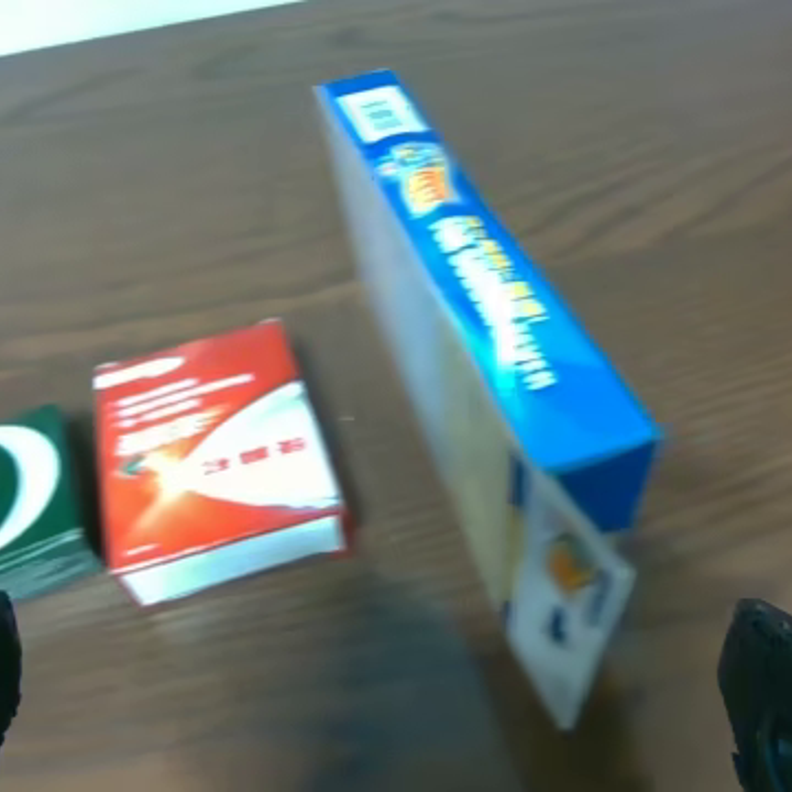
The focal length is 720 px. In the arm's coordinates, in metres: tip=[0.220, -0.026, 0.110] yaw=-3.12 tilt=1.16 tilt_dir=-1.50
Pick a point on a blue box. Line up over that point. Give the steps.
Blue box: at (496, 350)
Spot straight below the gripper: below the picture
Error right in the picture ≈ 0.026 m
Error up in the picture ≈ 0.072 m
Picture right, in the arm's axes = (cos(yaw), sin(yaw)) = (cos(-3.12), sin(-3.12)) = (-1.000, -0.022)
Picture up, in the arm's axes = (-sin(yaw), cos(yaw)) = (0.022, -1.000)
Move = error right · picture right + error up · picture up = 0.026 · (-1.000, -0.022) + 0.072 · (0.022, -1.000) = (-0.024, -0.073) m
Goal = tip + move = (0.220, -0.026) + (-0.024, -0.073) = (0.196, -0.099) m
Distance to move = √((-0.024)² + (-0.073)²) = 0.077 m
Lined up to begin with (within 0.02 m)? 0.077 ≥ 0.02, so no
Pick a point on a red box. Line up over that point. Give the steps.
Red box: at (212, 458)
Spot straight below the gripper: below the picture
Error right in the picture ≈ -0.063 m
Error up in the picture ≈ 0.101 m
Picture right, in the arm's axes = (cos(yaw), sin(yaw)) = (cos(-3.12), sin(-3.12)) = (-1.000, -0.022)
Picture up, in the arm's axes = (-sin(yaw), cos(yaw)) = (0.022, -1.000)
Move = error right · picture right + error up · picture up = -0.063 · (-1.000, -0.022) + 0.101 · (0.022, -1.000) = (0.065, -0.100) m
Goal = tip + move = (0.220, -0.026) + (0.065, -0.100) = (0.285, -0.126) m
Distance to move = √(0.065² + (-0.100)²) = 0.119 m
Lined up to begin with (within 0.02 m)? 0.119 ≥ 0.02, so no
